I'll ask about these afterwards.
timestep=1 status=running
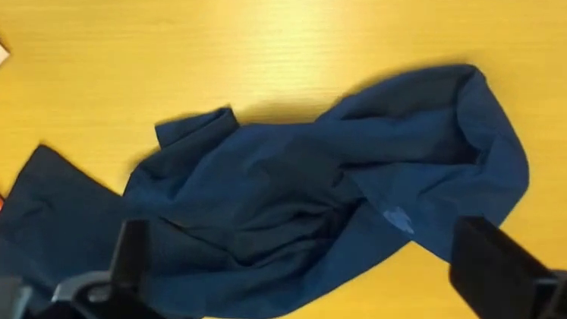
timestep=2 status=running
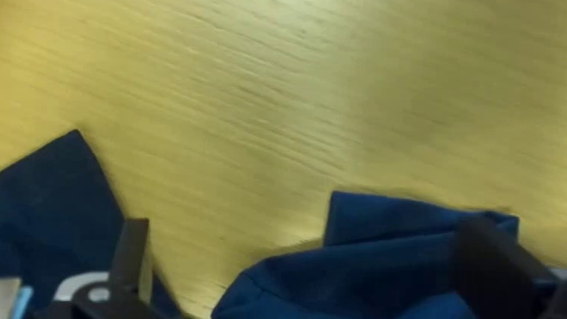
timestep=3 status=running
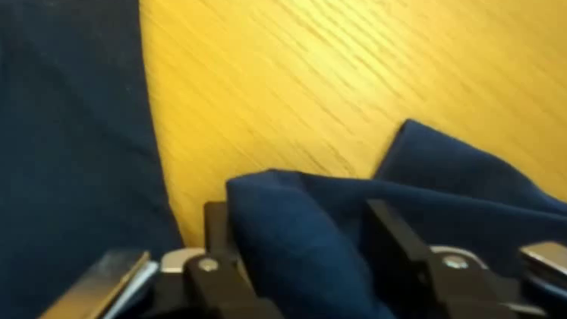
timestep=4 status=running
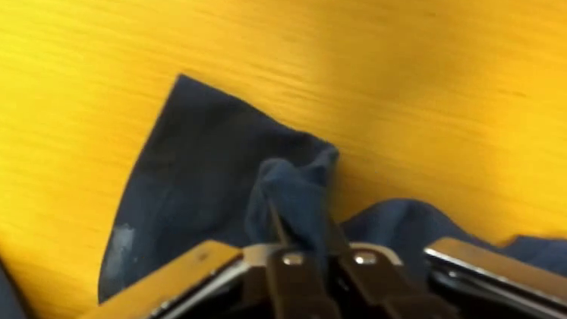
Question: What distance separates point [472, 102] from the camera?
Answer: about 269 mm

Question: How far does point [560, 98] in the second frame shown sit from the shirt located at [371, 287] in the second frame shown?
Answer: about 112 mm

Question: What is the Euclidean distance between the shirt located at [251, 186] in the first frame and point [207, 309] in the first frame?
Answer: about 137 mm

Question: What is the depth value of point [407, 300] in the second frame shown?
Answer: about 241 mm

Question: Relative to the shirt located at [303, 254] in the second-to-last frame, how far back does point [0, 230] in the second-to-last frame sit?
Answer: about 25 mm

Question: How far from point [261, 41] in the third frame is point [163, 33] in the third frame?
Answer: about 34 mm

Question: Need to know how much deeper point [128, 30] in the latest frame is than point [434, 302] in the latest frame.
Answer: about 144 mm

